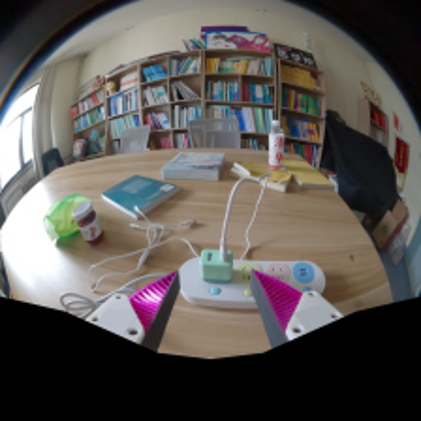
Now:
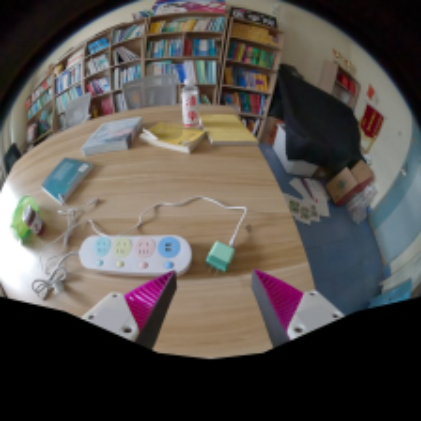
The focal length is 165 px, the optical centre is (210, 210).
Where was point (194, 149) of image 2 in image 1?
[287, 188]
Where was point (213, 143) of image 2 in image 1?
[301, 185]
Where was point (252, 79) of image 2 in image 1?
[304, 129]
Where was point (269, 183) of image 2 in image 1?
[354, 220]
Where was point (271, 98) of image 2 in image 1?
[322, 148]
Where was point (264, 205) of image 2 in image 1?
[356, 238]
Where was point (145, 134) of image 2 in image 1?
[237, 169]
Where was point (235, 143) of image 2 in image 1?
[319, 186]
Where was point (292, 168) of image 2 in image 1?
hidden
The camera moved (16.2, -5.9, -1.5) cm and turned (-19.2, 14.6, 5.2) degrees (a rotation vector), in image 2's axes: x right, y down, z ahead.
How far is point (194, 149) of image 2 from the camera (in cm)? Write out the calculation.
Same point in image 1: (287, 188)
Lens distortion: too large to triangulate
Depth ≈ 51.3 cm
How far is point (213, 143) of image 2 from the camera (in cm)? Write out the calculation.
Same point in image 1: (301, 185)
Lens distortion: too large to triangulate
Depth ≈ 52.9 cm
